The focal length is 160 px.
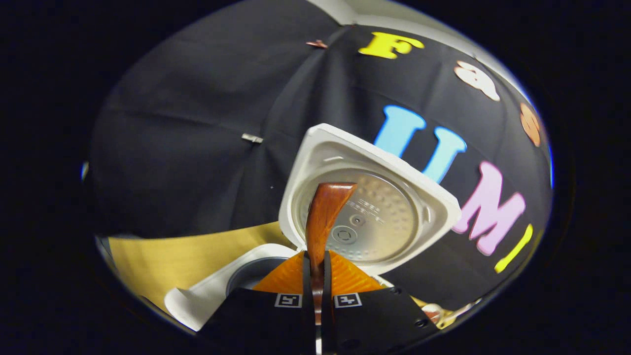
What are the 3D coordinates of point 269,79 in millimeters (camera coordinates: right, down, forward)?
(-239, -590, 622)

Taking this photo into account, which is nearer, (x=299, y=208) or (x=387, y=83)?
(x=299, y=208)

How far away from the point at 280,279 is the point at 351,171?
124mm

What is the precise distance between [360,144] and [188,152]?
31.28 inches

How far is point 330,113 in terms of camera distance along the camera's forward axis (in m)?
0.620

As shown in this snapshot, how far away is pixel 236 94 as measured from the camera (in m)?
0.577

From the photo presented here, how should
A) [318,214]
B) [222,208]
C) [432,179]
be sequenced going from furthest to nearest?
[222,208] → [432,179] → [318,214]

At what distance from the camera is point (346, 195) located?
0.107 metres

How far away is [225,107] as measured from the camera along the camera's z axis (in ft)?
1.929

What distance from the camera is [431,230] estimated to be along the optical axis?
140mm

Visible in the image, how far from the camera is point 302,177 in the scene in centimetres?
16.7

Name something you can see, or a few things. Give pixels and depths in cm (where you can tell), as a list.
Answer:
- lid (389, 217): 16.5 cm
- small dish (436, 313)
- spoon handle (323, 217): 10.7 cm

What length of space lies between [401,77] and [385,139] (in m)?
0.336

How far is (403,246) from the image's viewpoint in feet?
0.544

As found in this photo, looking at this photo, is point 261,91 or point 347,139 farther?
point 261,91

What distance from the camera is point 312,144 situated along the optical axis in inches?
5.74

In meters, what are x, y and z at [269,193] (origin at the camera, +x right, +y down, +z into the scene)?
(-0.238, 0.070, 0.779)

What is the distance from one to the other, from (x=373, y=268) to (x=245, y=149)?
0.837 m
